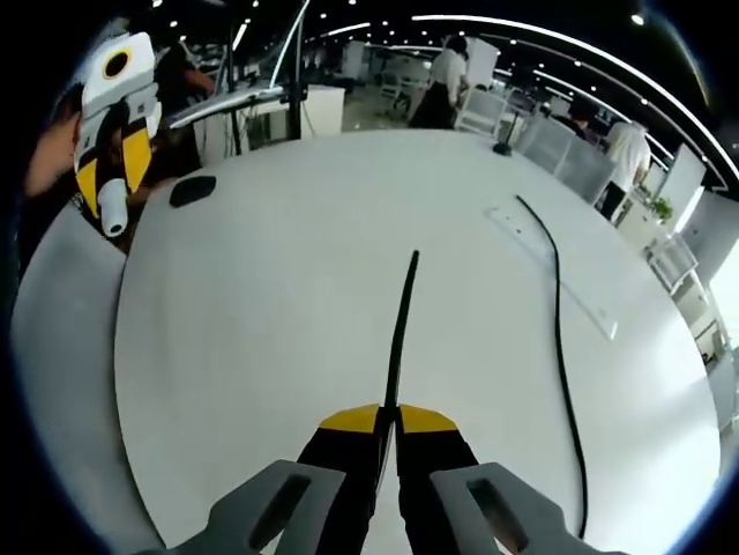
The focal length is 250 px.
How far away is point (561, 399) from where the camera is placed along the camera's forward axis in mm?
184

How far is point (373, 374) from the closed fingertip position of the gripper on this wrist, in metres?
0.068

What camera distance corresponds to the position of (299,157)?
44.2 cm

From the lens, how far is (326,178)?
1.269 feet

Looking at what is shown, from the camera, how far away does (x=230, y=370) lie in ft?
0.571

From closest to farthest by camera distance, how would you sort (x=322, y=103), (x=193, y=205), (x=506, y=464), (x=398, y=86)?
1. (x=506, y=464)
2. (x=193, y=205)
3. (x=322, y=103)
4. (x=398, y=86)

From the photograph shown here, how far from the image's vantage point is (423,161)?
488 mm

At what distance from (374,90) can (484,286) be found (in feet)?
17.078

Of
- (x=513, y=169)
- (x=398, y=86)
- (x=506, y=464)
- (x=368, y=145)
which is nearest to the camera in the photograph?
(x=506, y=464)

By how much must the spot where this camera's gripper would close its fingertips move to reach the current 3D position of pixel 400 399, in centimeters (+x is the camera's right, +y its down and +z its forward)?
(1.2, 2.7, 5.5)

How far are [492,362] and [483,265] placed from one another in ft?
0.432

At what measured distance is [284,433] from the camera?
151mm

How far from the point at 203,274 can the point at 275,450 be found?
20.8 centimetres

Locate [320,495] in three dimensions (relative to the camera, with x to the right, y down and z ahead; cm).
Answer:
(-1.5, 5.4, 4.5)

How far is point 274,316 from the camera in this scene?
0.702ft

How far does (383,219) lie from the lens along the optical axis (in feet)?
1.070

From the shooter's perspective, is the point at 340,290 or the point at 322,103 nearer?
the point at 340,290

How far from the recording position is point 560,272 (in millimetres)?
312

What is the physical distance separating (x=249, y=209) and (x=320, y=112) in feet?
5.623

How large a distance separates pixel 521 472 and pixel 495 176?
1.943 ft

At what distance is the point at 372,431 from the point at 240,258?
0.251 meters

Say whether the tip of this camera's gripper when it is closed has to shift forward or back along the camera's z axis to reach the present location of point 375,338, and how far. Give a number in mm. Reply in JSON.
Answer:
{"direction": "forward", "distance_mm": 87}

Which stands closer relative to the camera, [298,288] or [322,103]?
[298,288]

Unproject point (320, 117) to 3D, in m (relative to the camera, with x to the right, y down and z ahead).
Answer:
(-0.455, -1.311, 1.525)

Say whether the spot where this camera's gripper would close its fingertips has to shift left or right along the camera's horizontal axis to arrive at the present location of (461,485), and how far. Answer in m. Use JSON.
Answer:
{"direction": "right", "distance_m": 0.019}

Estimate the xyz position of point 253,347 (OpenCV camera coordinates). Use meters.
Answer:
(-0.111, 0.053, 0.191)

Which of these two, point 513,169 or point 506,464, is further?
point 513,169
